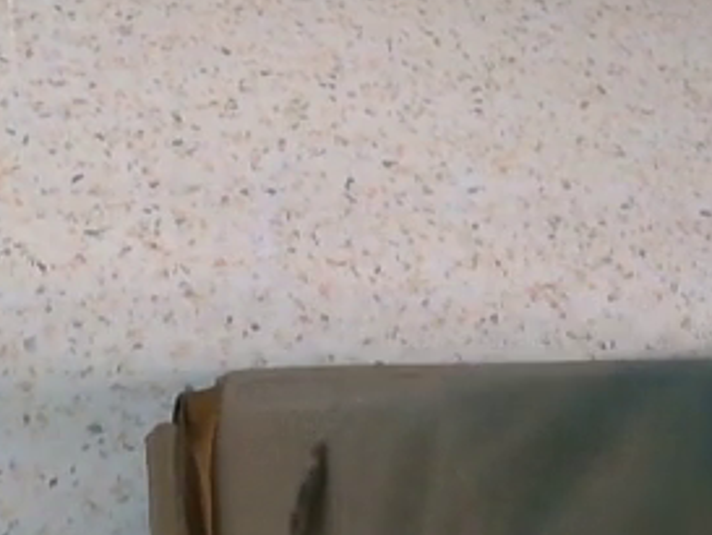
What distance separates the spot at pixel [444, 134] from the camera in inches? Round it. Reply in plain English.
From the lens, the spot at pixel [444, 134] is about 14 inches away.
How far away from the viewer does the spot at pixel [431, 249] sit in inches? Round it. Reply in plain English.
Relative to the camera, the spot at pixel [431, 249] sits at a depth of 13 inches.
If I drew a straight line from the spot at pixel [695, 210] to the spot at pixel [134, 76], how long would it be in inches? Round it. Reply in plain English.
Measured point to point, the spot at pixel [695, 210] and the spot at pixel [134, 76] are 8 inches apart.
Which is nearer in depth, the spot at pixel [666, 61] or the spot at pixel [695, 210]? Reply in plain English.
Of the spot at pixel [666, 61] and the spot at pixel [695, 210], the one in front from the camera's view is the spot at pixel [695, 210].
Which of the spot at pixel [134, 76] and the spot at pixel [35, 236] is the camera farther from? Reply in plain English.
Of the spot at pixel [134, 76] and the spot at pixel [35, 236], the one farther from the camera is the spot at pixel [134, 76].
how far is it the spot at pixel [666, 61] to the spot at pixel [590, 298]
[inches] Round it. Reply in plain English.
The spot at pixel [666, 61] and the spot at pixel [590, 298] sit about 6 inches from each other.
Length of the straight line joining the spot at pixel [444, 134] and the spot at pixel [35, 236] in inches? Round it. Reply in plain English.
The direct distance between the spot at pixel [444, 134] and the spot at pixel [35, 236] works out to 6 inches.
